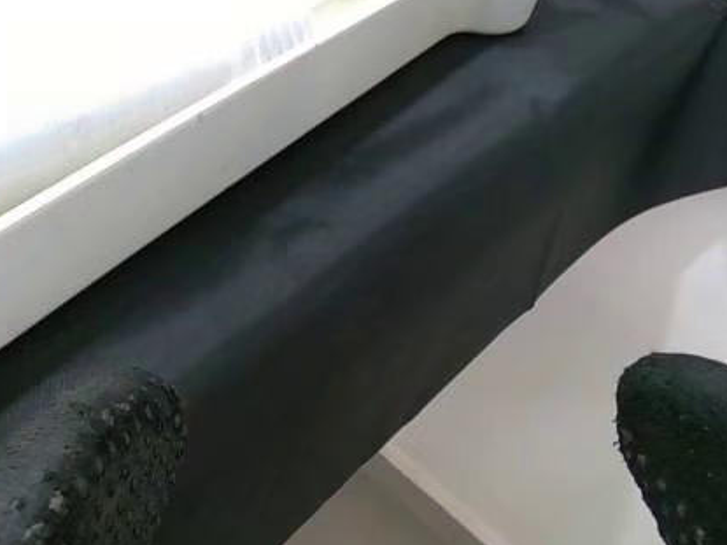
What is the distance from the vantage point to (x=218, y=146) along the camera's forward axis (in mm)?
219

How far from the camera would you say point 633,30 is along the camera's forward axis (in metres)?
0.339

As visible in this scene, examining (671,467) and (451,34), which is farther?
(451,34)

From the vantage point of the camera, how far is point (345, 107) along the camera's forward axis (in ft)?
0.881

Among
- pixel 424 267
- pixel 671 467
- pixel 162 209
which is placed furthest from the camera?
pixel 424 267

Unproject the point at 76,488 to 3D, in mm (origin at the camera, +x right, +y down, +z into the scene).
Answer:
(-27, 20, 66)

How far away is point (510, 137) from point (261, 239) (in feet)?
0.368

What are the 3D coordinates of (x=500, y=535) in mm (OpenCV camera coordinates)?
(159, 306, 815)

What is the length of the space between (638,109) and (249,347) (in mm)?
223

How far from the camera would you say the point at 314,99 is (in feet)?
0.807

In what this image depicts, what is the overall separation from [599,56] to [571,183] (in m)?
0.060

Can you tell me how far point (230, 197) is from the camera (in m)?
0.231

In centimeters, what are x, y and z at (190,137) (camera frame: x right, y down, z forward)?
(-5.0, -3.8, 20.6)

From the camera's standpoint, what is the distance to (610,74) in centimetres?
31.8

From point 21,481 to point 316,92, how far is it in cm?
19.9

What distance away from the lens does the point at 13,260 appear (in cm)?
17.4

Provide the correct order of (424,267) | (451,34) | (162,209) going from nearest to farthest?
1. (162,209)
2. (424,267)
3. (451,34)

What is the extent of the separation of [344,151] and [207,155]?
54 millimetres

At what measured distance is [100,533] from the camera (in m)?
0.069

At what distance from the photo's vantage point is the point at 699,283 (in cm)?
47.5

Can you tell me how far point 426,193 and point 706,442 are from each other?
18.1 cm

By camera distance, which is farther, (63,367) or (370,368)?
(370,368)

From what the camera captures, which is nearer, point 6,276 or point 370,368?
point 6,276
